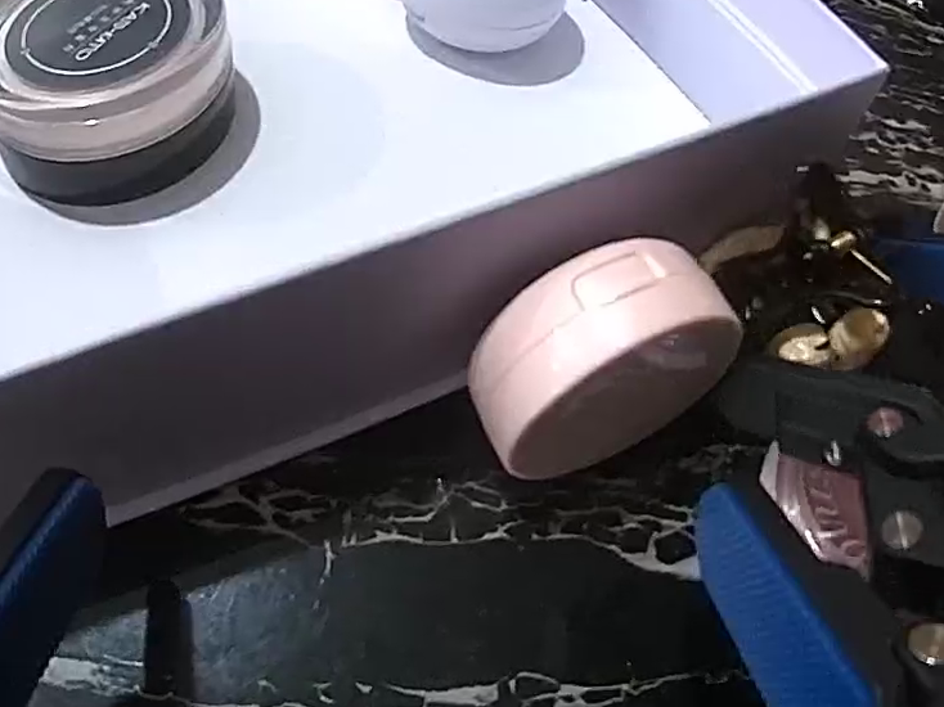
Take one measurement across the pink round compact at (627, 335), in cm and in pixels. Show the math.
Actual size ≈ 4.6 cm
Opposite edges: (483, 422), (713, 284)
Size in the image = √((713 − 483)² + (422 − 284)²) = 268 px
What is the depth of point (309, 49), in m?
0.222
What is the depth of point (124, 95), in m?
0.165
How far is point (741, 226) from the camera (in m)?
0.177
